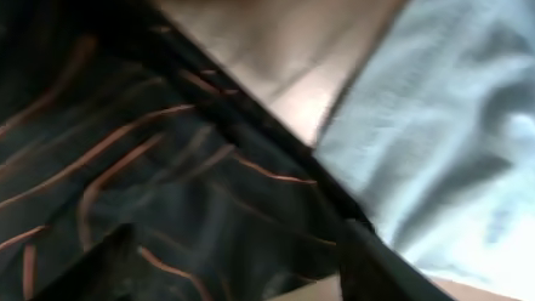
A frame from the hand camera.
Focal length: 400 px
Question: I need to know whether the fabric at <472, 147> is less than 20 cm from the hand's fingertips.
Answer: yes

